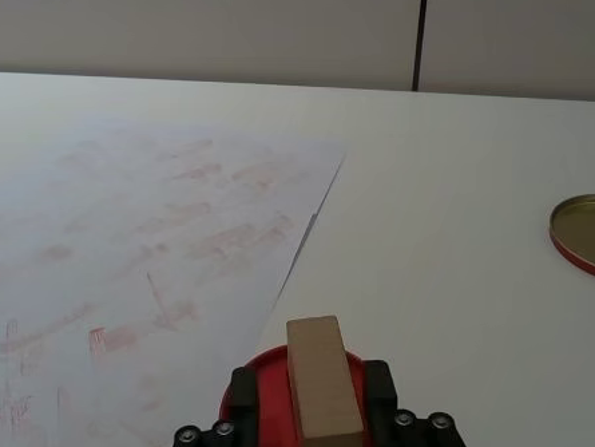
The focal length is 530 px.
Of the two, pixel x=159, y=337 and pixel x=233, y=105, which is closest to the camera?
Pixel x=159, y=337
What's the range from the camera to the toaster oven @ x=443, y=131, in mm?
I can't find the toaster oven in this picture.
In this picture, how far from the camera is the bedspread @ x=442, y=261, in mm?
I can't tell, because I don't see any bedspread.
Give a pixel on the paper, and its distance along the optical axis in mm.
x=72, y=289, 271mm
